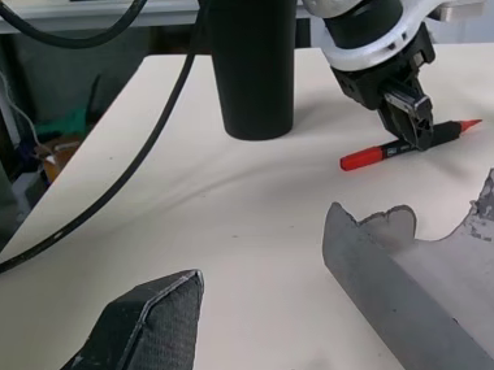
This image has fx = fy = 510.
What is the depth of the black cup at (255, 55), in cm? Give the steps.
True size: about 6.3 cm
Endpoints: (211, 55), (293, 55)
Apparent size = 293 - 211 = 82 px
Distance = focal length * true size / apparent size = 510 * 6.3 / 82 = 39.2 cm
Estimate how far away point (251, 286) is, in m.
0.262
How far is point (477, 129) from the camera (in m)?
0.423
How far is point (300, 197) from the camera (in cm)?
33.7
